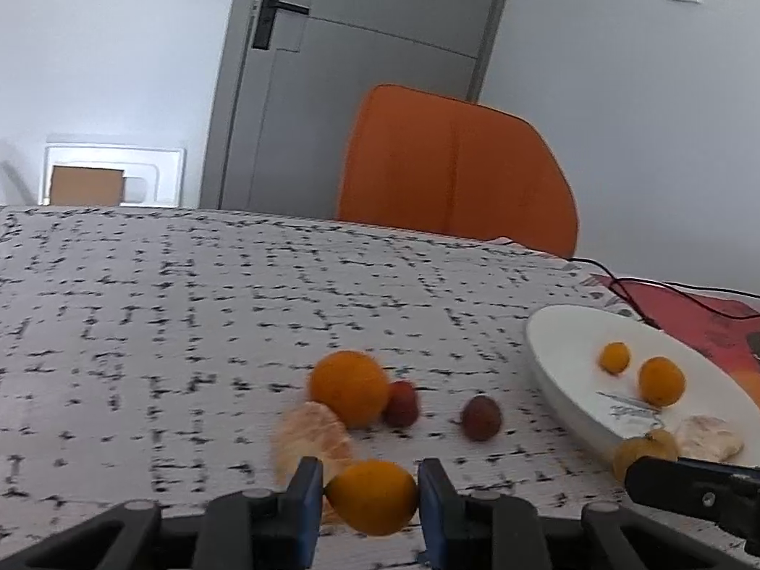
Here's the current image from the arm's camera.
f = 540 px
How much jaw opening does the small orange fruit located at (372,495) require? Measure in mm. 21
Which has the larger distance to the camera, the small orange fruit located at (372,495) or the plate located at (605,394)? plate
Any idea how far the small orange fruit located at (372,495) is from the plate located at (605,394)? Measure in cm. 29.6
